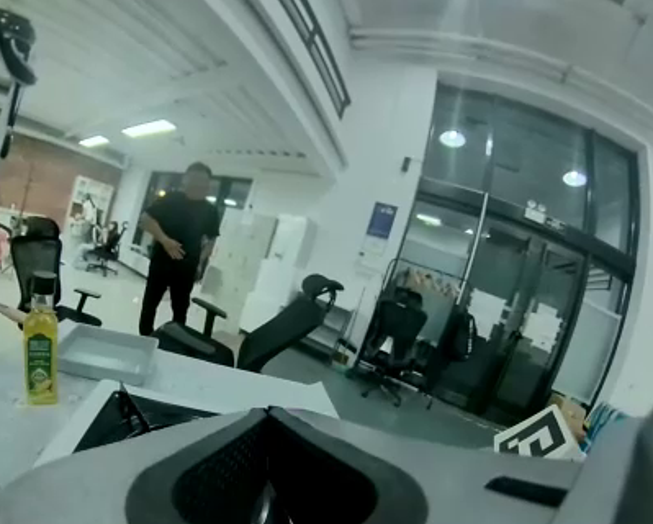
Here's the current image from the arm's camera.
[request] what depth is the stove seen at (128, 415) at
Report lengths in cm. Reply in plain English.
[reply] The stove seen at (128, 415) sits about 19 cm away.
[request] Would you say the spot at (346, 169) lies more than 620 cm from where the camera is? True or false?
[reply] false
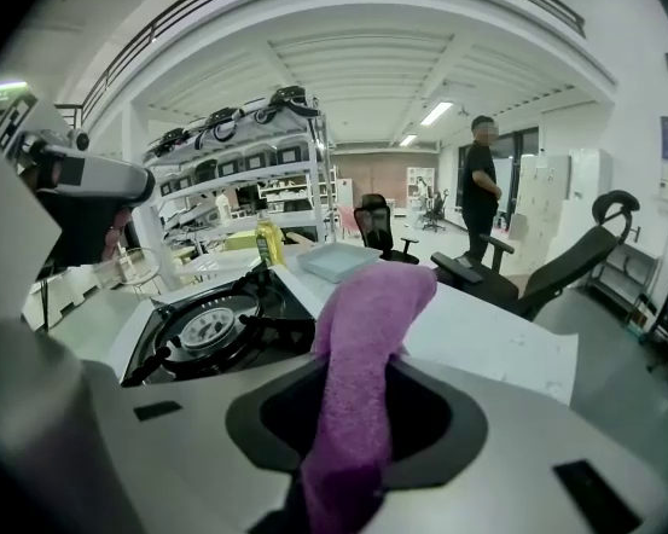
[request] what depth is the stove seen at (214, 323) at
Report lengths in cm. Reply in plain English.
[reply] The stove seen at (214, 323) sits about 20 cm away.
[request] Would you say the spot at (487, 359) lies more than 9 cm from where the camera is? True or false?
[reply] true
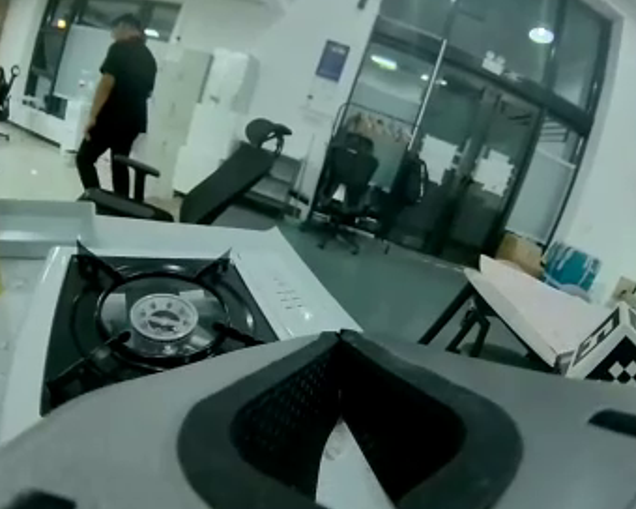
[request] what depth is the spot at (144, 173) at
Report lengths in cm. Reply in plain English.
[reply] The spot at (144, 173) sits about 127 cm away.
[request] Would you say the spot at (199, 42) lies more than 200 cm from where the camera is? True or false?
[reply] true
